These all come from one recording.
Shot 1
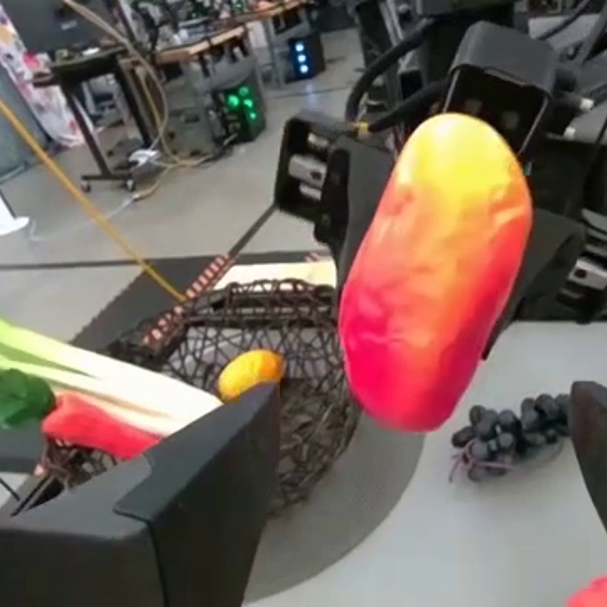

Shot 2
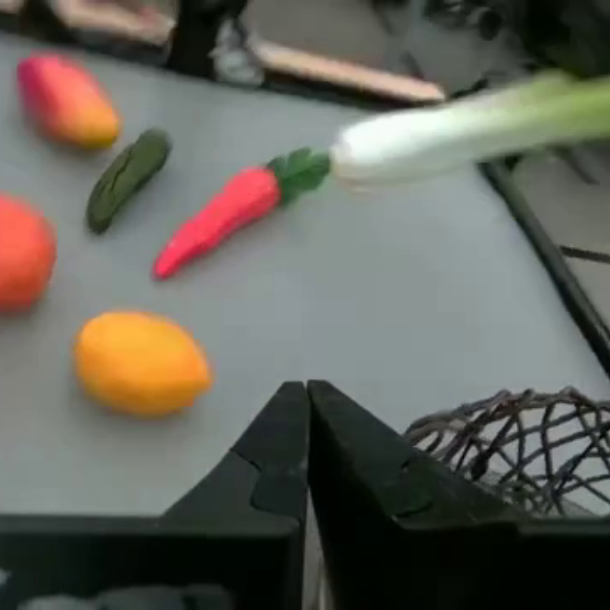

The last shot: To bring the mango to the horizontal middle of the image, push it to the right.
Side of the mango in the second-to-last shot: right.
